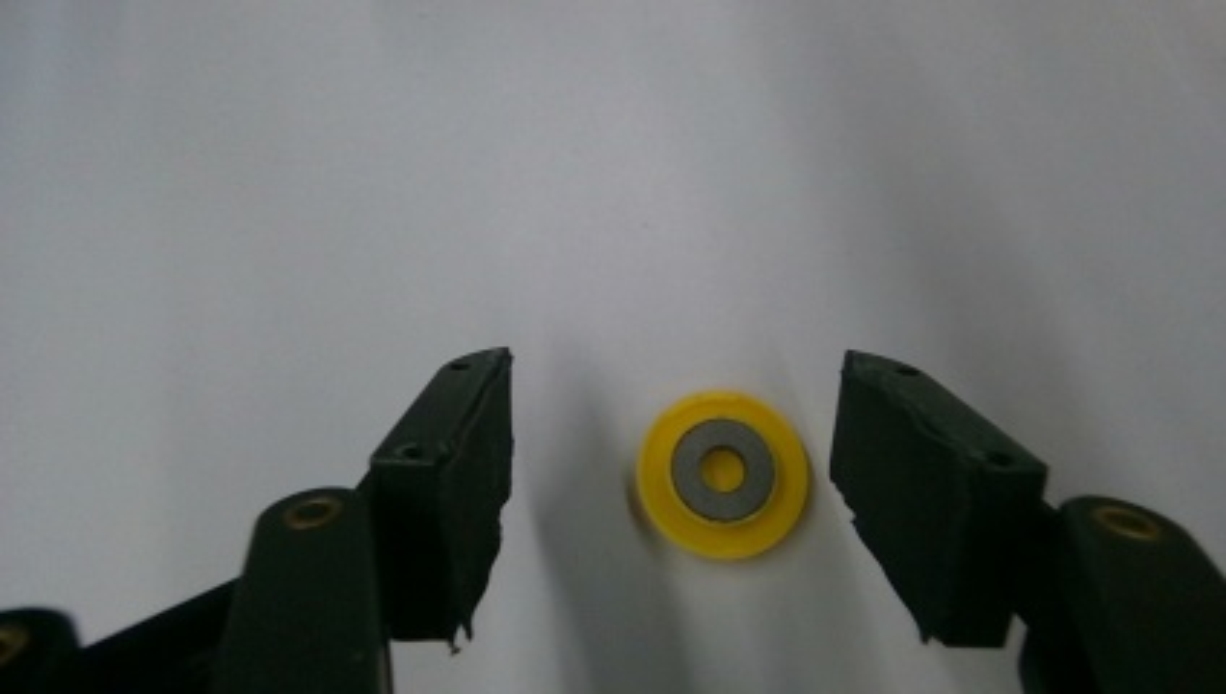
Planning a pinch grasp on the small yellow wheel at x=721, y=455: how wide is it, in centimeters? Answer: 2.9 cm
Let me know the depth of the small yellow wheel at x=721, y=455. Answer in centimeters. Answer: 11.3 cm
